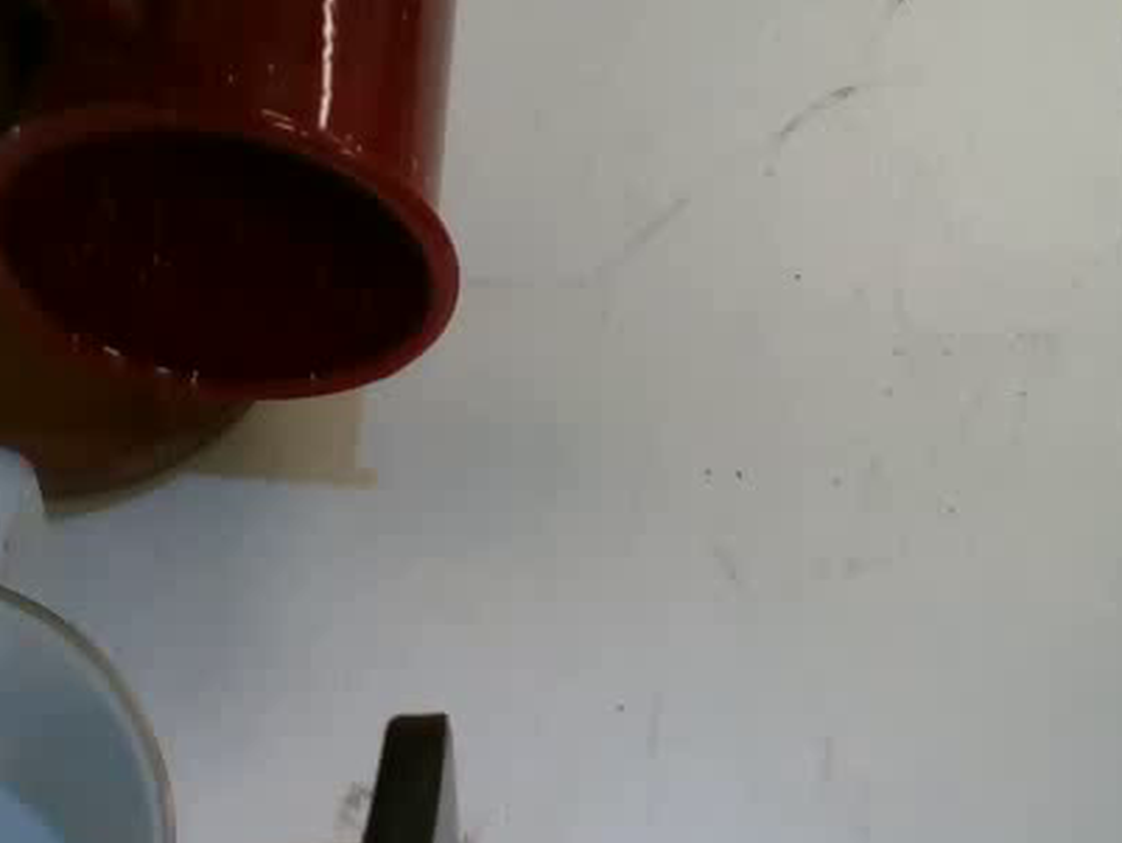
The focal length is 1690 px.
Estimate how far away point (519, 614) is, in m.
0.411
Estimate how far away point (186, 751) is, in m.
0.395
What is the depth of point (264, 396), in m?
0.383
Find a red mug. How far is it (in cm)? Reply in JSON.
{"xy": [205, 203], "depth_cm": 39.1}
